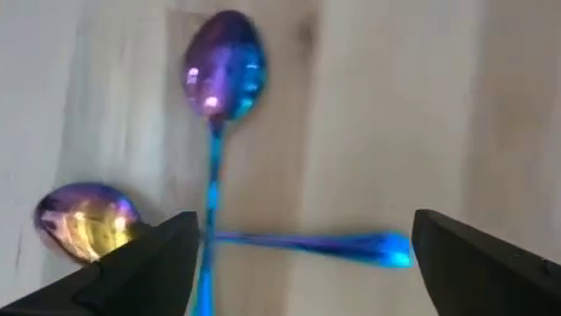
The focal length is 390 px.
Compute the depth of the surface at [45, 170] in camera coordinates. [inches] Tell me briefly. It's 8 inches away.
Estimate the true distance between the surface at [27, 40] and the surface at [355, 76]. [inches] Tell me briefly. That's roughly 7 inches.
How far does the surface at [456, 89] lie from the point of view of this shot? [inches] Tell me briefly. 8 inches, roughly.
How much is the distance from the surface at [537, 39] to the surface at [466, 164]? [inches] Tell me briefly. About 3 inches.
